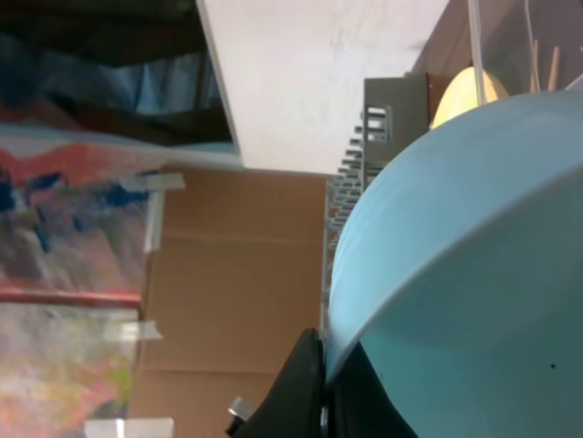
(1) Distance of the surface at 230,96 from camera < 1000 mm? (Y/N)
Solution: Y
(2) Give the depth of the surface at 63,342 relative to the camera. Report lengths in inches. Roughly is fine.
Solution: 48 in
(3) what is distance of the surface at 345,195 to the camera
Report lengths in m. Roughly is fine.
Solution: 1.03 m
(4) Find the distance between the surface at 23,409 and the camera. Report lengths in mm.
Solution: 1199 mm
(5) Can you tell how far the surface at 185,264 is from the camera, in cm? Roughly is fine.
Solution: 119 cm
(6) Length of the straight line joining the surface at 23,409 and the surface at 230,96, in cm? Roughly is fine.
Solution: 109 cm
